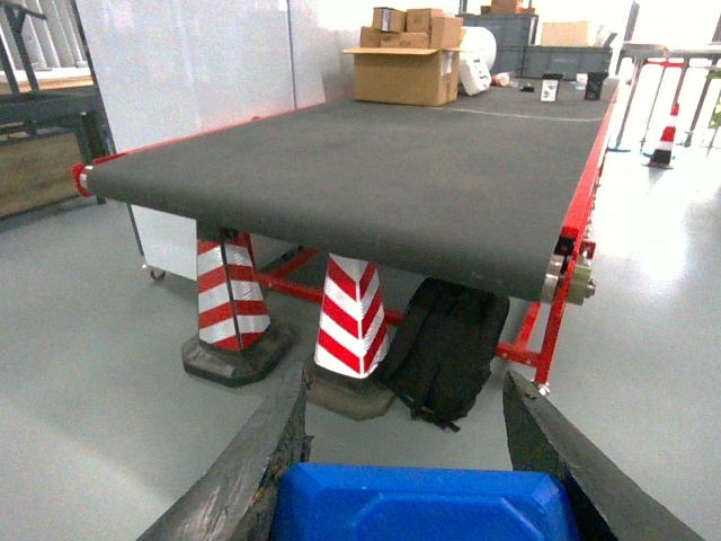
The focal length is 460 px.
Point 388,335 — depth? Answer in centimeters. 171.8 centimeters
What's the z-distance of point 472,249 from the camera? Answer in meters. 0.809 meters
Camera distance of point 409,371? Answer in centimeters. 144.3 centimeters
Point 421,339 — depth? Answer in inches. 54.9 inches
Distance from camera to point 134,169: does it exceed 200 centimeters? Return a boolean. false
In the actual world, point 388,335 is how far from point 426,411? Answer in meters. 0.363 meters
